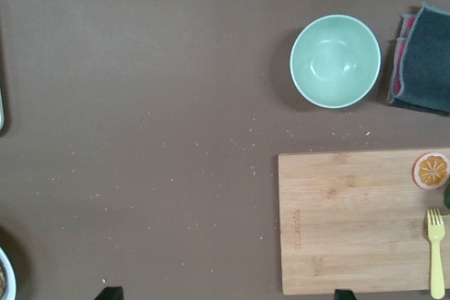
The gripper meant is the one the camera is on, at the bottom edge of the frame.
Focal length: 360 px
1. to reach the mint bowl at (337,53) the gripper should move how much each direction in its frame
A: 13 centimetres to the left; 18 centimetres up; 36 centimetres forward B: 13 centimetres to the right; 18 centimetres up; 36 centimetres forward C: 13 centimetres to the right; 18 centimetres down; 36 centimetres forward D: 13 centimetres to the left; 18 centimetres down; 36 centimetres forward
B
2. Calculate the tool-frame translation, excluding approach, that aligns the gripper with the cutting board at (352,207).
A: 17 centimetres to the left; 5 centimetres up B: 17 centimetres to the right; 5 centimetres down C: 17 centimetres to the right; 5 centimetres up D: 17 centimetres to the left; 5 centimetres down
B
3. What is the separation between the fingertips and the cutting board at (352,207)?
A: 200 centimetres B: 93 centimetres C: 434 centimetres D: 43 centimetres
D
